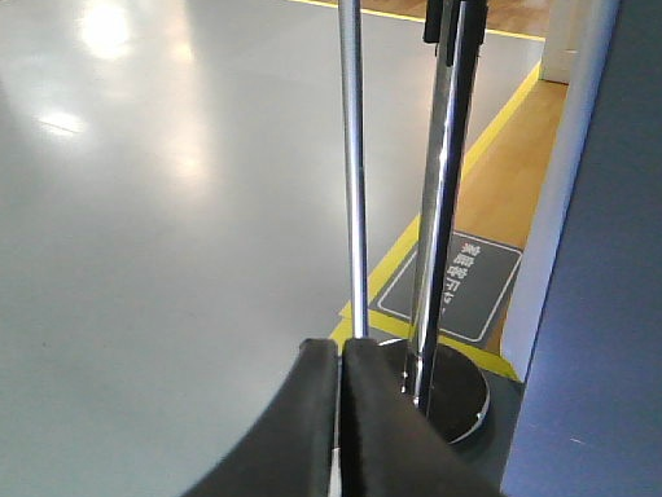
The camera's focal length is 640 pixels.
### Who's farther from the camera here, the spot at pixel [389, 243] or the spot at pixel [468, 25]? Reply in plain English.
The spot at pixel [389, 243] lies farther out.

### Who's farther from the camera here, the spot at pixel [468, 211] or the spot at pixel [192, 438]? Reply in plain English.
The spot at pixel [468, 211] lies farther out.

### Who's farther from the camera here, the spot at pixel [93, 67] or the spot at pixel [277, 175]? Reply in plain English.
The spot at pixel [93, 67] lies farther out.

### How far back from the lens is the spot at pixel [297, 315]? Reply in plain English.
1.61 metres, roughly.

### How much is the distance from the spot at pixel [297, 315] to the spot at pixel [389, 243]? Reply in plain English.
I get 0.42 metres.

